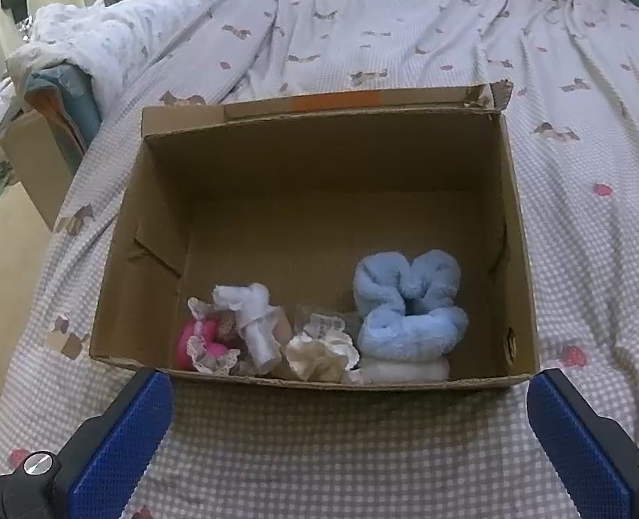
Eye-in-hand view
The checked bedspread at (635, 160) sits 403 mm from the camera.
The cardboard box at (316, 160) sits 343 mm from the camera.
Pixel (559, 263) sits 341 mm from the camera.
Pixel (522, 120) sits 503 mm from the camera.
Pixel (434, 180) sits 355 mm from the camera.
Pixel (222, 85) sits 736 mm from the camera.
